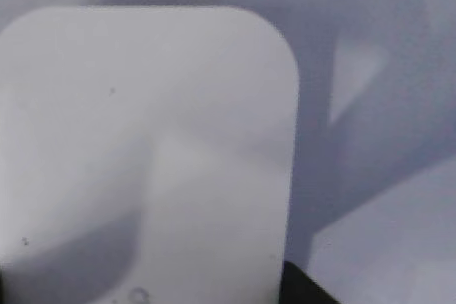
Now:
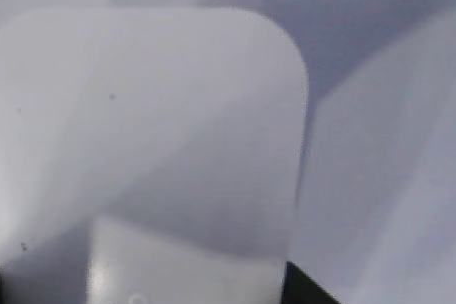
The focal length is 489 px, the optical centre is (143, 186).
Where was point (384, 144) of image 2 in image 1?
out of view
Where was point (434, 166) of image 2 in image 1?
out of view
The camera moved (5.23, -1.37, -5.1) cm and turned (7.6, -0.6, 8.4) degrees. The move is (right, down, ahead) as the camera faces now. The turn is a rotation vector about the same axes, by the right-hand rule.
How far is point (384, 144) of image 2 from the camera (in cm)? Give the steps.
Match in image 1: out of view, so can't triangulate
Depth by eye ≈ 18.0 cm
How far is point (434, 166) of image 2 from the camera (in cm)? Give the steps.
Match in image 1: out of view, so can't triangulate
Depth by eye ≈ 18.2 cm
